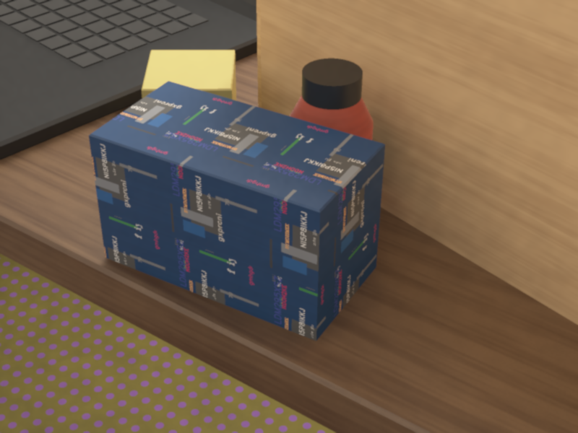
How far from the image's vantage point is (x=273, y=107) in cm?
57.7

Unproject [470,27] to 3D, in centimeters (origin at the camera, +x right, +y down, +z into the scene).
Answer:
(8.3, -8.6, 43.5)

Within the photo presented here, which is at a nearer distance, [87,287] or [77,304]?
[87,287]

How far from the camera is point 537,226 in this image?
0.452 meters

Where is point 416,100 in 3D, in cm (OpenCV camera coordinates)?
(6.4, -5.8, 48.1)

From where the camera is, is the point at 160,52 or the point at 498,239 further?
the point at 160,52

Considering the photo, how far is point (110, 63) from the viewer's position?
652 millimetres

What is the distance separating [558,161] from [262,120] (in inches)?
5.51

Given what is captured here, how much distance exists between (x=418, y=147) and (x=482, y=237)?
0.057m

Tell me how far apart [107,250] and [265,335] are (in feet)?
0.330

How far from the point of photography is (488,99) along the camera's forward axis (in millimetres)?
444

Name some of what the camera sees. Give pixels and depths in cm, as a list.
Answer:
- box [240,204]: 42.5 cm

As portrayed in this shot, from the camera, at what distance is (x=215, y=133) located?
1.490 ft

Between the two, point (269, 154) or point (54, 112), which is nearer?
point (269, 154)

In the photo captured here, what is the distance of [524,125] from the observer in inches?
17.10

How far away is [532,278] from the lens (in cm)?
46.8

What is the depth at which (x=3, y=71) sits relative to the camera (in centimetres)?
64.2

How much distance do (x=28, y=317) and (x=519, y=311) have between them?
137.5 centimetres
